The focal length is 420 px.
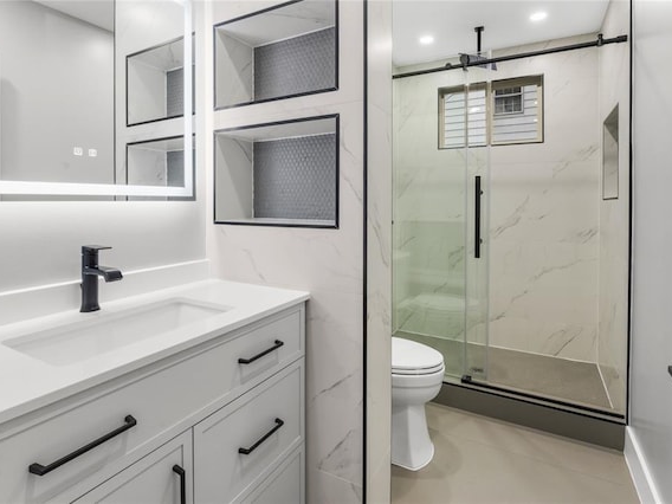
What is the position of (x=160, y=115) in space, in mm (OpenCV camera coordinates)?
(-694, -539, 1650)

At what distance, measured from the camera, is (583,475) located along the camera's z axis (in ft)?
6.53

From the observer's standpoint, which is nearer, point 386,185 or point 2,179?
point 2,179

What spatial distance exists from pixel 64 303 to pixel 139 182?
497mm

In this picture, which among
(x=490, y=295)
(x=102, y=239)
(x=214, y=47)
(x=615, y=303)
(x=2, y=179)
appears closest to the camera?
(x=2, y=179)

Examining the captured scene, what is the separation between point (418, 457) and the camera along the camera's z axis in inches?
80.8

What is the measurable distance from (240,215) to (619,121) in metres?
2.06

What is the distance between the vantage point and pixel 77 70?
133 centimetres

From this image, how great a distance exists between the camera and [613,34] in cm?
254

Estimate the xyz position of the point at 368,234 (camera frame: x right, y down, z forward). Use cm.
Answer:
(11, -6, 148)

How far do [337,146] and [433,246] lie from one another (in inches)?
64.8

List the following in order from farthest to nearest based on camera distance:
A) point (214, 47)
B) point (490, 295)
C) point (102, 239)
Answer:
point (490, 295) → point (214, 47) → point (102, 239)

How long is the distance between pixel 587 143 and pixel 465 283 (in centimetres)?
135

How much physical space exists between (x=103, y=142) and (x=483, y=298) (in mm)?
2365

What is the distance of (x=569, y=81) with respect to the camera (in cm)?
306

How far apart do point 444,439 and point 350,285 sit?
1.28 metres

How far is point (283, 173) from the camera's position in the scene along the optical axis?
75.3 inches

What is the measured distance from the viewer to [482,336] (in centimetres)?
276

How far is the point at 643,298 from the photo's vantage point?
74.2 inches

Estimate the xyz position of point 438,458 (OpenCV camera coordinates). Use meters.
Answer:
(0.51, 1.02, 2.11)

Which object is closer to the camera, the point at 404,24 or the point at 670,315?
the point at 670,315

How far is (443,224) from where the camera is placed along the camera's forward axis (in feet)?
9.53
